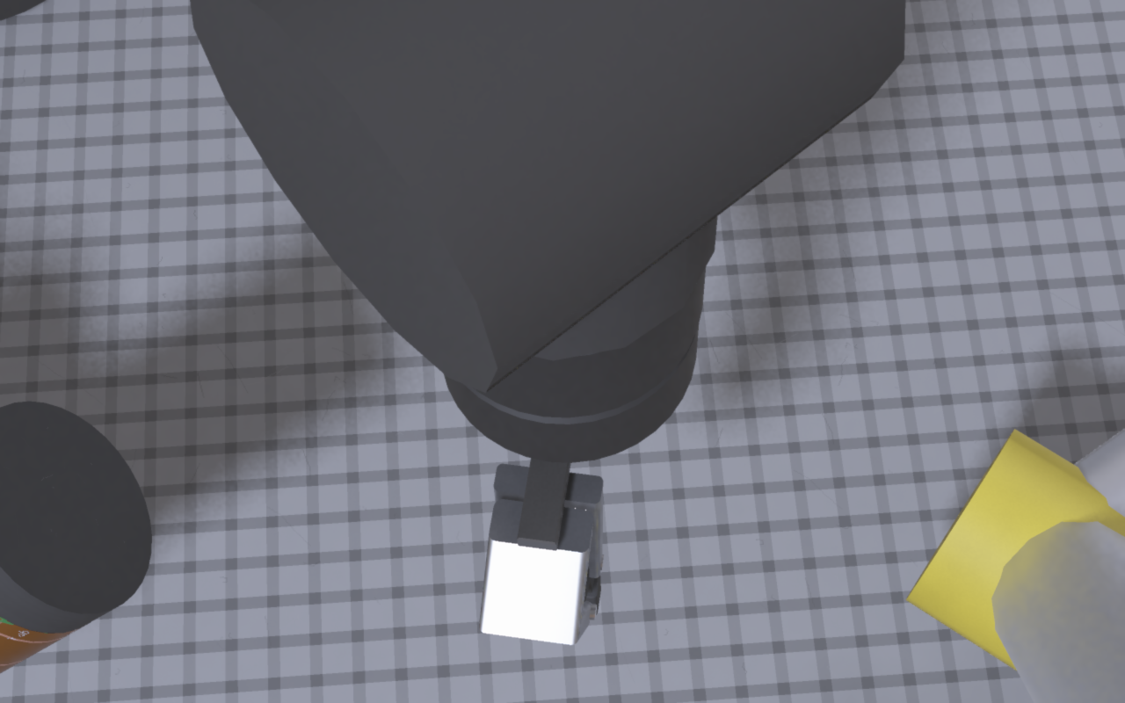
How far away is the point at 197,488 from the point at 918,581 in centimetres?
30.4

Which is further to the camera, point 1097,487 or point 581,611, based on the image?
point 1097,487

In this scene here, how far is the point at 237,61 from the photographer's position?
35.1 cm

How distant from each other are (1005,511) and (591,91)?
357 mm

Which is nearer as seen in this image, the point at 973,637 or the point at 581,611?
the point at 581,611

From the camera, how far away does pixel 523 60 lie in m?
0.31

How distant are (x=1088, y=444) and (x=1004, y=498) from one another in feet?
0.52

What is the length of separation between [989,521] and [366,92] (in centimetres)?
38.1

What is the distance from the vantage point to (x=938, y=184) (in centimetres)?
81.5

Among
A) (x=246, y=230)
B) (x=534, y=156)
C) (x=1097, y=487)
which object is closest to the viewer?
(x=534, y=156)

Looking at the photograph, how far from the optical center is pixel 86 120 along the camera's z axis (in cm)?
82.5

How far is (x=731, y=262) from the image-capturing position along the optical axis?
0.80 m

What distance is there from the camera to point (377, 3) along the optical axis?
12.21 inches

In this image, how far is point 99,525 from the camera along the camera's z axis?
0.54 meters

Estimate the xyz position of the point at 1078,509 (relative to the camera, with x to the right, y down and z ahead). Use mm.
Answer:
(179, 55, 626)

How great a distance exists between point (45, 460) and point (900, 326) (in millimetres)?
396

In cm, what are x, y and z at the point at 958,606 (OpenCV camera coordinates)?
(14.0, 9.0, 63.6)

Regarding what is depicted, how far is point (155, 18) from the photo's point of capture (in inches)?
33.34

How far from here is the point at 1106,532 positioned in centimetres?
61.2

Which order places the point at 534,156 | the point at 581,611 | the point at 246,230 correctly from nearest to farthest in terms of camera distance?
1. the point at 534,156
2. the point at 581,611
3. the point at 246,230

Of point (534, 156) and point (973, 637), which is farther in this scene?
point (973, 637)

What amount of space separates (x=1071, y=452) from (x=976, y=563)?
0.530ft

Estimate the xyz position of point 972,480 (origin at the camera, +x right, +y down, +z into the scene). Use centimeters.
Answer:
(17.3, 5.4, 76.0)
